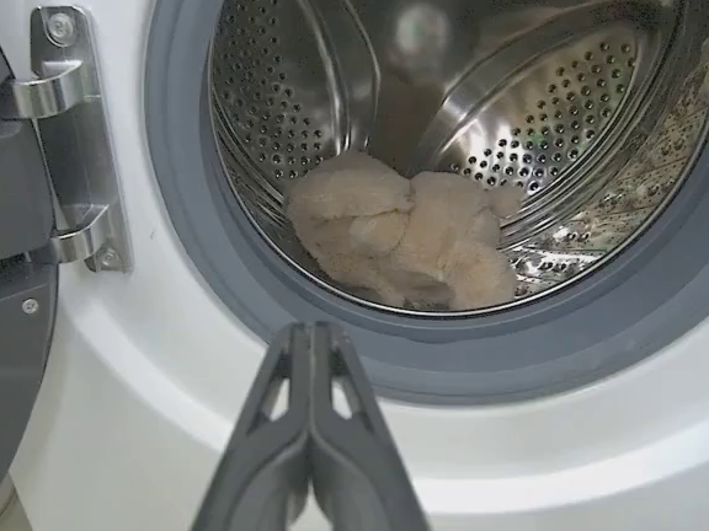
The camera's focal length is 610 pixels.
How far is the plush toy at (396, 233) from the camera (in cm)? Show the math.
Actual size ≈ 20.3 cm
Opposite edges: (285, 208), (503, 258)
Apparent size = √((503 − 285)² + (258 − 208)²) = 224 px
Depth = focal length × actual size / apparent size = 610 × 20.3 / 224 = 55.3 cm
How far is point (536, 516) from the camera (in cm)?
41.4
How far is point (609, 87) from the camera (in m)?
0.61
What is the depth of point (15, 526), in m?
0.69
